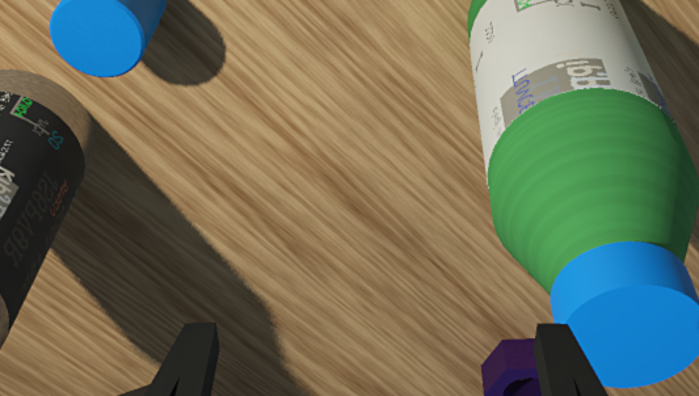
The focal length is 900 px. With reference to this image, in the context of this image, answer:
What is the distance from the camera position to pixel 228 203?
351 mm

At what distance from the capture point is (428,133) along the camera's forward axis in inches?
12.84

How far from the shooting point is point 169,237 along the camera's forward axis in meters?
0.363

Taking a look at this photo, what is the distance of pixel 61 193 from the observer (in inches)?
11.81

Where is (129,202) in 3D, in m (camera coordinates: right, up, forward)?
(-0.085, -0.002, 0.352)

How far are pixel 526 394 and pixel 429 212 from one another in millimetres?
105

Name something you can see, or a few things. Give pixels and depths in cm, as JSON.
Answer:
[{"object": "cylinder", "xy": [109, 14], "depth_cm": 26.6}, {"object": "bottle", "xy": [587, 165], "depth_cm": 19.8}]

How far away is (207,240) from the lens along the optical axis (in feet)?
1.189

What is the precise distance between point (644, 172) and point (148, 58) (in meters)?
0.183

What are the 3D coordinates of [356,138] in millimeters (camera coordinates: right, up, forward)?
(2, 22, 329)

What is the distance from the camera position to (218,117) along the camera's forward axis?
326 mm

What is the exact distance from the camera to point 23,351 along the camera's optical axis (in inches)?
16.02

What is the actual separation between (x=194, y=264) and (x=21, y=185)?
10.2cm

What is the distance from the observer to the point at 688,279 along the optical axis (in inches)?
7.16
